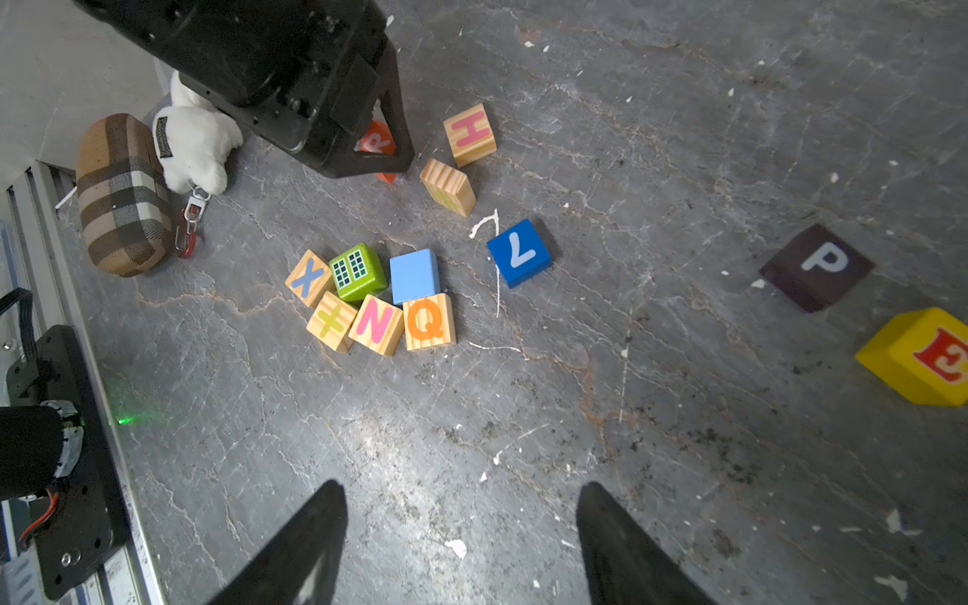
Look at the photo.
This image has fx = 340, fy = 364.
Turning the picture 90 degrees clockwise into portrait, which half would hold the plaid case at (122, 194), the bottom or top?
top
If the robot turned its wrist camera as little as possible so that the plaid case at (122, 194) ended up dead centre, would it turn right or left?
left
Which of the two gets the larger horizontal pixel coordinate, the green block at (358, 271) or the blue cube at (519, 250)?
the blue cube
Would the blue cube at (519, 250) overhang the gripper less than the plaid case at (122, 194) does?
yes
Once the image is turned upside down by a half-turn rotation, is the blue cube at (519, 250) on the right or left of the green block at (358, 271)?
left
If you wanted to hide one of these under the other, which would go underneath, the plaid case at (122, 194) or the green block at (358, 271)?
the green block
